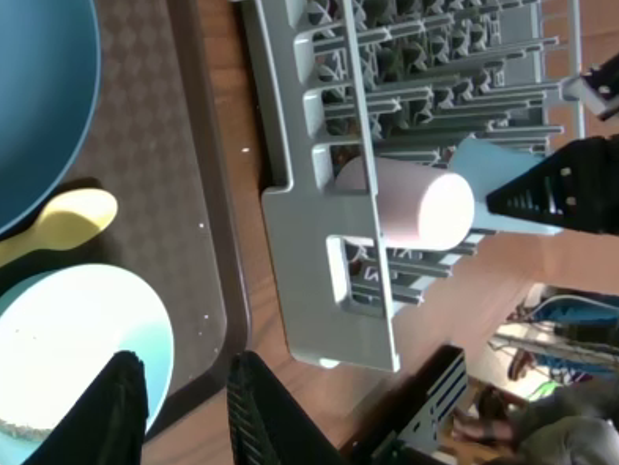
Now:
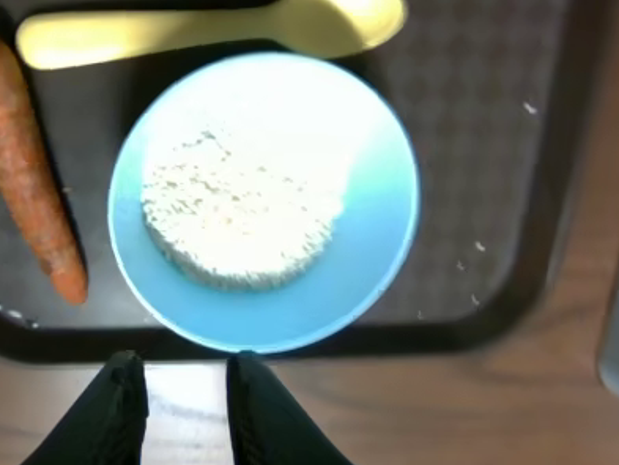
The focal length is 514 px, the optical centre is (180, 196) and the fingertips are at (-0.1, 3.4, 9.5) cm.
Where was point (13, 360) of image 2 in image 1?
out of view
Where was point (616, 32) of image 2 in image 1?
[226, 170]
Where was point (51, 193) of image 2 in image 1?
out of view
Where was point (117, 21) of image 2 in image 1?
out of view
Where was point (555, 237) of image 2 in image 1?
[241, 293]
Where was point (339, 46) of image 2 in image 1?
[84, 235]
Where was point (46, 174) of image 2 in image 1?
out of view
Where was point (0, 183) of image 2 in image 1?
out of view
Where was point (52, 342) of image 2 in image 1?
out of view
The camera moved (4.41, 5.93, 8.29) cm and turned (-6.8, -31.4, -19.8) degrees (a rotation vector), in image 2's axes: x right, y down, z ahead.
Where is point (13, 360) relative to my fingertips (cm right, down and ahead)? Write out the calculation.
Match in image 1: out of view, so can't triangulate
Depth: about 24.5 cm
Right of the camera = (x - centre x) * depth / focal length = (13 - 180) * 24.5 / 514 = -8.0 cm
Down from the camera = (y - centre y) * depth / focal length = (360 - 196) * 24.5 / 514 = 7.8 cm
From the fingertips = (right, down, depth) - fingertips = (-8.0, 7.8, 24.5) - (-0.1, 3.4, 9.5) = (-7.9, 4.4, 15.0) cm
Between the fingers? no
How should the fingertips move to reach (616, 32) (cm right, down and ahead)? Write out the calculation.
Match in image 1: (226, 170)
Lens distortion: small
With the camera's turn undone = (226, 170) rotated by (6.8, 31.4, 19.8) degrees = (578, 174)
Parallax in y = 174 - 32 = 142 px
Pixels from centre = 174 - 196 = -22 px
Depth = (focal length * move down - pixels from centre * move ahead) / parallax = (514 * 5.93 - (-22) * 8.29) / 142 = (3048.02 - (-182.38)) / 142 = 3230.4 / 142 = 22.7 cm
Right of the camera: about 19.6 cm
Down from the camera: about -7.4 cm
From the fingertips = (right, down, depth) - fingertips = (19.6, -7.4, 22.7) - (-0.1, 3.4, 9.5) = (19.7, -10.8, 13.2) cm
Between the fingers? no
